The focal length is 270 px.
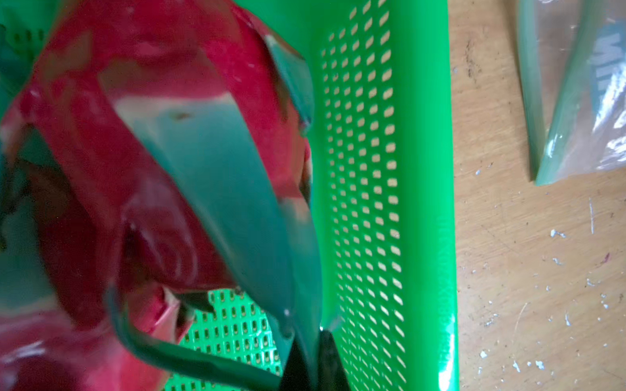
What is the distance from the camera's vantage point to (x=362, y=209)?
0.493 feet

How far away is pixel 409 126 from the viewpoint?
0.11 metres

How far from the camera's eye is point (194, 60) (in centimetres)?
7.3

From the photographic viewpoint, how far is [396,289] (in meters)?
0.13

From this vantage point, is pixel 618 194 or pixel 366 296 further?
pixel 618 194

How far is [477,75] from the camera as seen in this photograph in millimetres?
211

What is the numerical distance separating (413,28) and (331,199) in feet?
0.34

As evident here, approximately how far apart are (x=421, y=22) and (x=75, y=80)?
113mm

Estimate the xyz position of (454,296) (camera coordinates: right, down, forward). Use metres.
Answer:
(0.058, 0.039, 0.112)

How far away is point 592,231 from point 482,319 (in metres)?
0.13

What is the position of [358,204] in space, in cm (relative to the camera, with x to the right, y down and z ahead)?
(2.6, 0.5, 15.2)

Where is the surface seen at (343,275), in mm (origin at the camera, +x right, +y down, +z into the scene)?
(20, 50, 180)

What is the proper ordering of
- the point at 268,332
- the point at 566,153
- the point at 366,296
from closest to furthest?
1. the point at 366,296
2. the point at 268,332
3. the point at 566,153

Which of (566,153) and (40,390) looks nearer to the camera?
(40,390)

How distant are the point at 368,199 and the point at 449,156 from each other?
0.05 m

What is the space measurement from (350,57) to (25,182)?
0.14 meters

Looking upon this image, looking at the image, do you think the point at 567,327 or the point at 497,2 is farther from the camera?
the point at 567,327

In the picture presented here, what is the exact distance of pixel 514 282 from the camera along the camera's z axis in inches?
9.34

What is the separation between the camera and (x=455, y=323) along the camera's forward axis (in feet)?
0.37

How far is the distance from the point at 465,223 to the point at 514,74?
0.12 meters

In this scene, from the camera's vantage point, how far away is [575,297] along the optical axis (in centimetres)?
25.2

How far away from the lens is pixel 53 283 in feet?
0.29

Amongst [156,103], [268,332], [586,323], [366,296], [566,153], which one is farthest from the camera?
[586,323]
